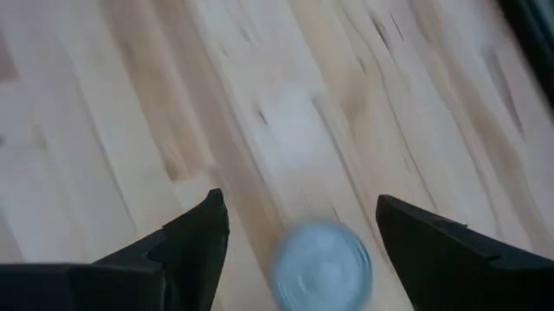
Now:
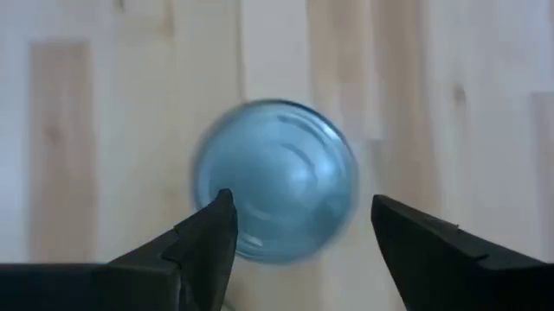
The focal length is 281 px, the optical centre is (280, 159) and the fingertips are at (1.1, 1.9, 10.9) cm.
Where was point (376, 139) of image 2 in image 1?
[213, 167]
